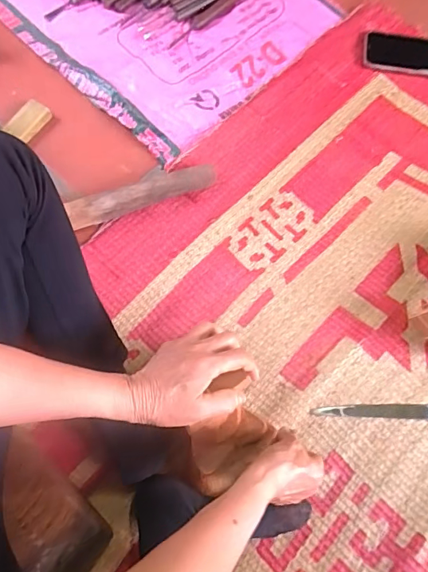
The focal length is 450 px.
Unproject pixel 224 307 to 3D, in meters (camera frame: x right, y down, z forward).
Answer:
(0.015, 0.033, 0.664)

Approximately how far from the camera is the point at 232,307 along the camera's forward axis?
0.665 m

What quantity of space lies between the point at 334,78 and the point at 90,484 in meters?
0.755

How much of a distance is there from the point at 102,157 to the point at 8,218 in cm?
33.9

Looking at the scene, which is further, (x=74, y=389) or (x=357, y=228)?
(x=357, y=228)

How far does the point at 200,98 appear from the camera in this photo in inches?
30.36

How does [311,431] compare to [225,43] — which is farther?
[225,43]

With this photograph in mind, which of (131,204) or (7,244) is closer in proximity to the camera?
(7,244)

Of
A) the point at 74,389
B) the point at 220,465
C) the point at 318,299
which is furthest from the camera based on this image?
the point at 318,299

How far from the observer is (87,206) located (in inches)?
26.67

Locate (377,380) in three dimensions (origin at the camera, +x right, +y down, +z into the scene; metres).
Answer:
(0.231, 0.134, 0.629)

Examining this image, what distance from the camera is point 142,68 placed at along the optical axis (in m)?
0.786

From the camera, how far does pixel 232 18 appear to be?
2.726 feet

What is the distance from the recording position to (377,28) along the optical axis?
0.815 meters

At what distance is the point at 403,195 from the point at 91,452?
2.001ft

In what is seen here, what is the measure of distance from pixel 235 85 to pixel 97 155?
26.5 cm

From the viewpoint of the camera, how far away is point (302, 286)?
67.5 centimetres

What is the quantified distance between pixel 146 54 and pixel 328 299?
20.85 inches

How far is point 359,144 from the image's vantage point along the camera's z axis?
2.433 ft

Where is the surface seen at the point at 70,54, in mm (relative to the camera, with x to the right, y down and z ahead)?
(-251, -403, 797)

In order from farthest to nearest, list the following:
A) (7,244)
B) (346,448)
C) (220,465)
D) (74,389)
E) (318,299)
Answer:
(318,299) > (346,448) > (220,465) > (7,244) > (74,389)

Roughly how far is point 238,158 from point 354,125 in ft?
0.656

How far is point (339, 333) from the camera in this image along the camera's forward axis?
0.652m
